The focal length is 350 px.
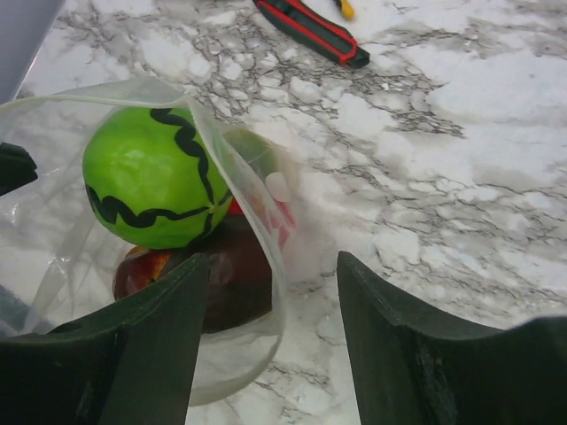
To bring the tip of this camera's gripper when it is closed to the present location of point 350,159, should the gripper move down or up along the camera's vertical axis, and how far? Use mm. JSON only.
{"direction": "up", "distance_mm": 74}

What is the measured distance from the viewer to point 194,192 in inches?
6.74

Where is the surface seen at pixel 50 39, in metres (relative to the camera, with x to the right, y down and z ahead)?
(-0.326, -0.243, 0.476)

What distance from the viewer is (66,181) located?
0.43 m

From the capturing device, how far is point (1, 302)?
1.407ft

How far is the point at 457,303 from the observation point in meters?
0.30

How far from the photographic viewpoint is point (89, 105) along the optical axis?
441 millimetres

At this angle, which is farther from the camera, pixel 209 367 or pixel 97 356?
pixel 209 367

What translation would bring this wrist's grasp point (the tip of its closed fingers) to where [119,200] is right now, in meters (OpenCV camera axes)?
(-0.073, -0.026, 0.014)

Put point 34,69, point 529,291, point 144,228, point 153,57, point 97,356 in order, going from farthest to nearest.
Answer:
1. point 34,69
2. point 153,57
3. point 529,291
4. point 144,228
5. point 97,356

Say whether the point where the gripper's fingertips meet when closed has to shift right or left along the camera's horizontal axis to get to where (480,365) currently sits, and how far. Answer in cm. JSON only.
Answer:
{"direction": "right", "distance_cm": 3.1}

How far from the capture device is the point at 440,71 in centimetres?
33.8

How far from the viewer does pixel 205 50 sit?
41.0 cm

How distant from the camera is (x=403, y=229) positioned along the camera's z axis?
1.064 ft

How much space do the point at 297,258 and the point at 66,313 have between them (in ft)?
0.93

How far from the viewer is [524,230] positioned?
0.30 m

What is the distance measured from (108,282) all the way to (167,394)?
34.5cm

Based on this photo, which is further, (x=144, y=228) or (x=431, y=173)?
(x=431, y=173)

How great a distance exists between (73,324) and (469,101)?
0.36m

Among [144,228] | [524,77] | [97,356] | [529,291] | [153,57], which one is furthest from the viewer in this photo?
[153,57]

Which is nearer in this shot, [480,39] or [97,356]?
[97,356]

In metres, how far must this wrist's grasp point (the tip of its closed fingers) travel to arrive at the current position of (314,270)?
0.20

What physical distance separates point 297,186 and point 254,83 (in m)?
0.13

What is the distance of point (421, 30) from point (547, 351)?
39.1 centimetres

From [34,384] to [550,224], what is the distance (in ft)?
1.18

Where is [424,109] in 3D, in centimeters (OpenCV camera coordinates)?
(13.5, -10.2, 33.6)

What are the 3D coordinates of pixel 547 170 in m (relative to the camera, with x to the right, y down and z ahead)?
(0.230, -0.039, 0.302)
